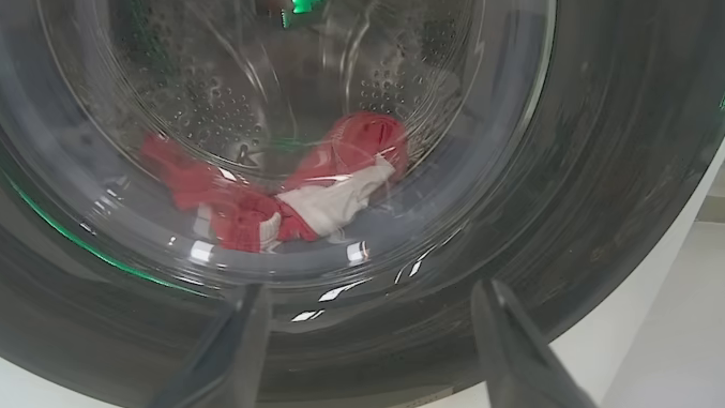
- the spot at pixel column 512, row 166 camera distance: 31.2 centimeters
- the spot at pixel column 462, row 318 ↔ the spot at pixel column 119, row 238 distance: 22.4 centimeters
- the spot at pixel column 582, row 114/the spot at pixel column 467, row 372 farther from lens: The spot at pixel column 467, row 372
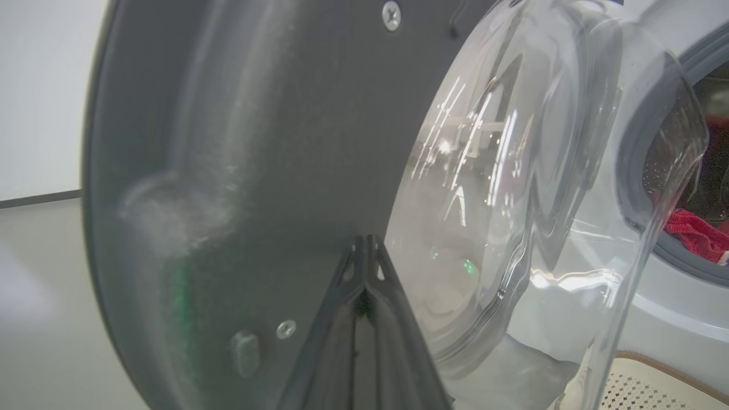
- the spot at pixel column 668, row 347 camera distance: 38.8 centimeters
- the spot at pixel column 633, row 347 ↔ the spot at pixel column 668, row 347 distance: 4.7 centimeters
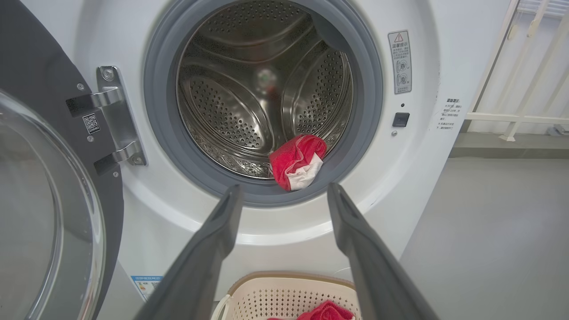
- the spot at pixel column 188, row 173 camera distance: 34.0 centimeters
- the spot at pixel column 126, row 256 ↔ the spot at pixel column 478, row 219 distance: 110.3 centimeters
